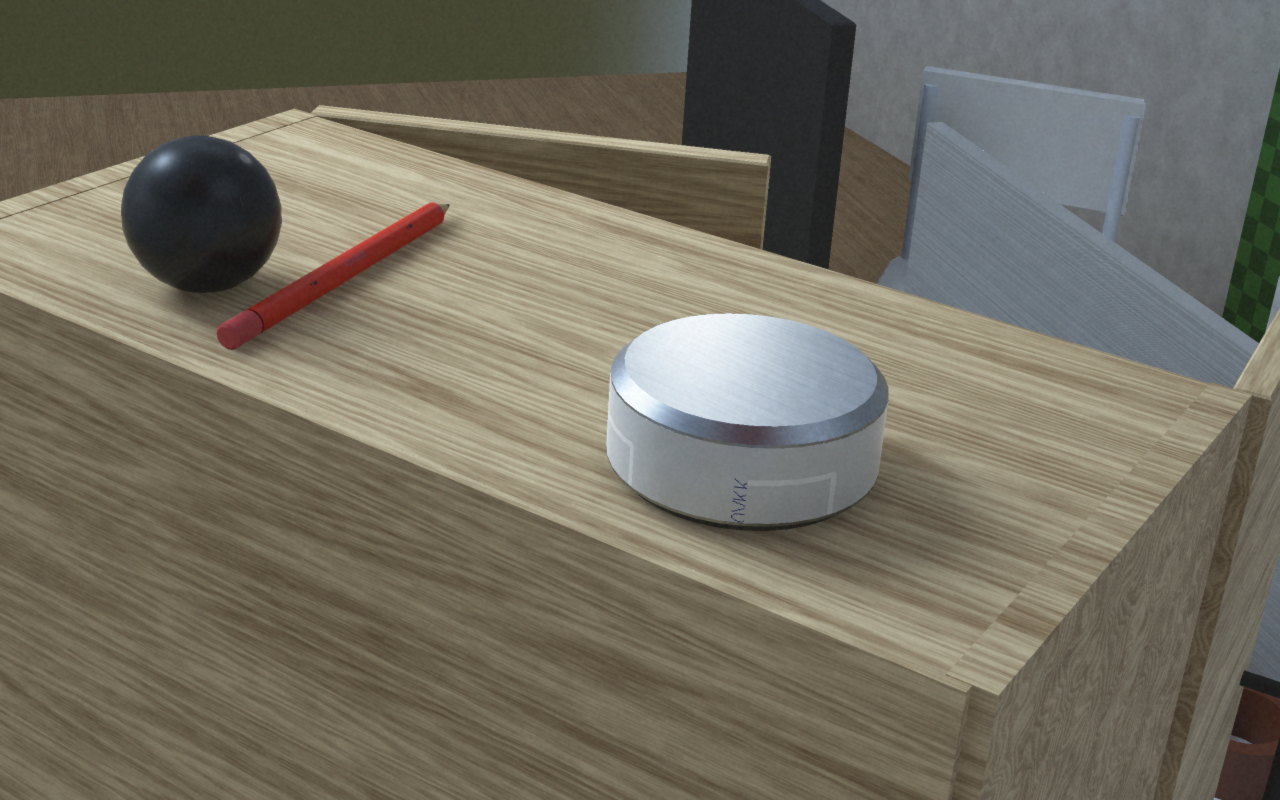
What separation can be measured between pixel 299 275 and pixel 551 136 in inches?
7.79

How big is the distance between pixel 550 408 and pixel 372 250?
130 mm

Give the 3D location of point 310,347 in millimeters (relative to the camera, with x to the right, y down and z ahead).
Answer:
(-115, -18, 599)

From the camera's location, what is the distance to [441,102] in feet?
18.655

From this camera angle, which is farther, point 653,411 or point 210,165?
point 210,165

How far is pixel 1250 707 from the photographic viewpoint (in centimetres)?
142.0

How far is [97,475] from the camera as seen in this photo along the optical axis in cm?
63.1

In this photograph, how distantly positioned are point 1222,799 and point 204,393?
1043 millimetres

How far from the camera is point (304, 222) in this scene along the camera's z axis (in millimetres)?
700

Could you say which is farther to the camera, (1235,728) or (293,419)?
(1235,728)

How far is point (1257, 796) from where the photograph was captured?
1359 millimetres

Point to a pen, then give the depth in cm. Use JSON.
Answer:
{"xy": [328, 276], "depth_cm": 63.4}

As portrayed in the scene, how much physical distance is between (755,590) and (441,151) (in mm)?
403

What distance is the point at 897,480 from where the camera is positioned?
538 millimetres

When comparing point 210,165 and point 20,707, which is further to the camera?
point 20,707

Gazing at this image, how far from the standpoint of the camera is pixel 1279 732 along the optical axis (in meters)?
1.397

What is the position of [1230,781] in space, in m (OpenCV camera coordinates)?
(0.464, 0.300, 1.354)

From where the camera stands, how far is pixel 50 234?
0.675m

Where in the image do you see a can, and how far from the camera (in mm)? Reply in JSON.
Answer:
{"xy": [746, 421], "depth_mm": 492}
